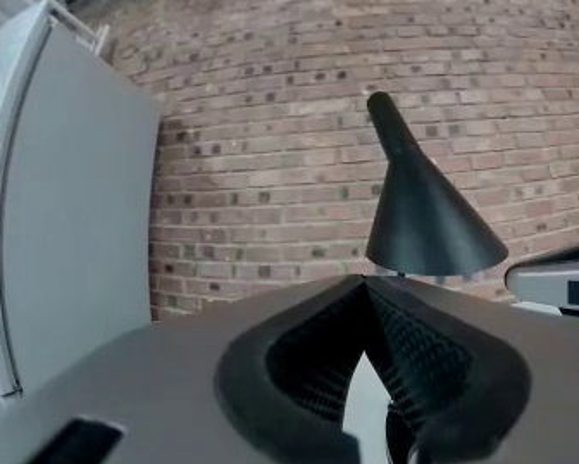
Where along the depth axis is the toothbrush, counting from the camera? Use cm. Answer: The camera can't see the toothbrush from here.
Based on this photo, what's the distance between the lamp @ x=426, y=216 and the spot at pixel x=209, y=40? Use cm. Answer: 114.3 cm
